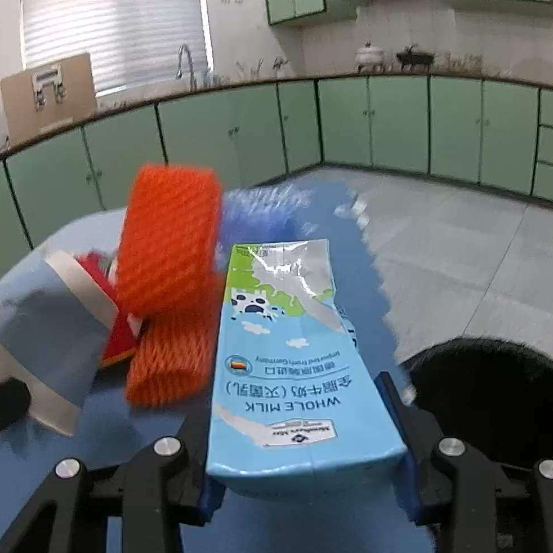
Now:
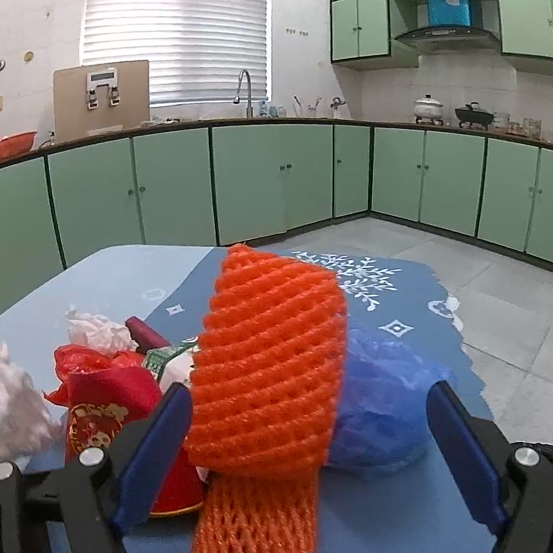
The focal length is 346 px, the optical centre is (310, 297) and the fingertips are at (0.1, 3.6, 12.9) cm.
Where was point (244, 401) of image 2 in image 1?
[148, 256]
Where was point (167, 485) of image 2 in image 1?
[109, 337]
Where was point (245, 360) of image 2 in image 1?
[152, 227]
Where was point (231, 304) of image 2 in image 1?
[140, 200]
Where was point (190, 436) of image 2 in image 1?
[119, 287]
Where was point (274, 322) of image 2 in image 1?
[167, 204]
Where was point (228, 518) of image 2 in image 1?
[149, 350]
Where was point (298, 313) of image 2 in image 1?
[183, 195]
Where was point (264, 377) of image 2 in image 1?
[160, 237]
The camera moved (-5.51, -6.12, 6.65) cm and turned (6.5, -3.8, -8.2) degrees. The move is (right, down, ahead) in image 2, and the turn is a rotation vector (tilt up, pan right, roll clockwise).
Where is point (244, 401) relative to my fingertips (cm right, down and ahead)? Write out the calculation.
Same point in image 1: (148, 256)
Lens distortion: too large to triangulate
Depth ~ 13.5 cm
Right of the camera ~ -2.7 cm
Down from the camera ~ 4.3 cm
Offset = (right, down, depth) - fingertips = (-2.7, 4.3, 13.5) - (0.1, 3.6, 12.9) = (-2.8, 0.7, 0.6) cm
Would the fingertips close on that exact spot? maybe
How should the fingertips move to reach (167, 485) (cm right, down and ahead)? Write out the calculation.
Same point in image 1: (109, 337)
Lens distortion: too large to triangulate
Depth ~ 14.1 cm
Right of the camera ~ -7.0 cm
Down from the camera ~ 9.2 cm
Offset = (right, down, depth) - fingertips = (-7.0, 9.2, 14.1) - (0.1, 3.6, 12.9) = (-7.1, 5.6, 1.2) cm
Would the fingertips close on that exact spot? no
